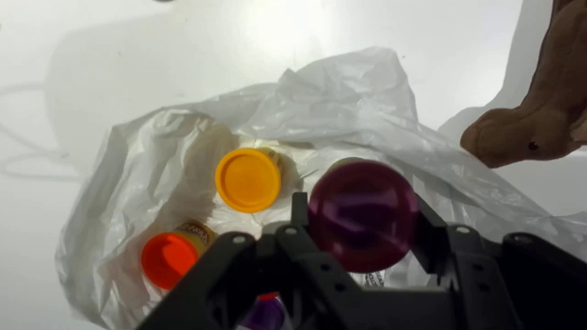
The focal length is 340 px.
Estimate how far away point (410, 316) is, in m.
0.086
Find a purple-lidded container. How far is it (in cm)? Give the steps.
Position in the image: (363, 200)
Edge pixels: (320, 179), (408, 251)
Apparent size = √((408 - 320)² + (251 - 179)²) = 114 px
Real size ≈ 5.1 cm
Depth = focal length × real size / apparent size = 340 × 5.1 / 114 = 15.2 cm
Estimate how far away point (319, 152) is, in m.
0.296
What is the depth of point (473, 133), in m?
0.243
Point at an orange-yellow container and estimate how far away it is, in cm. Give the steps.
Position in the image: (247, 178)
Edge pixels: (215, 180), (280, 180)
Apparent size = 280 - 215 = 65 px
Real size ≈ 5.0 cm
Depth = focal length × real size / apparent size = 340 × 5.0 / 65 = 26.2 cm
